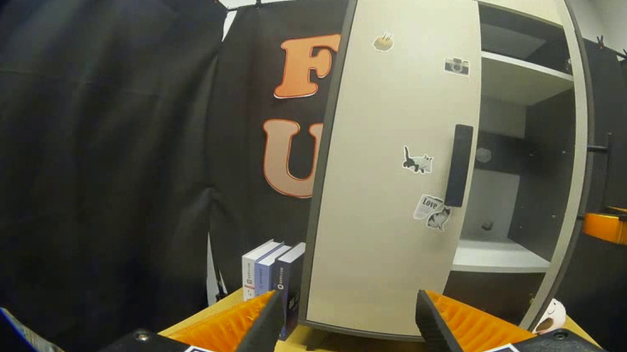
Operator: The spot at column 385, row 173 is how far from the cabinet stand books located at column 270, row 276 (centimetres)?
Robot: 36.2 cm
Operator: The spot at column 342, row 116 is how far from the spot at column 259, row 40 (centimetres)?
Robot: 96.3 cm
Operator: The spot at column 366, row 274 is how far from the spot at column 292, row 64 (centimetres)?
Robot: 99.8 cm
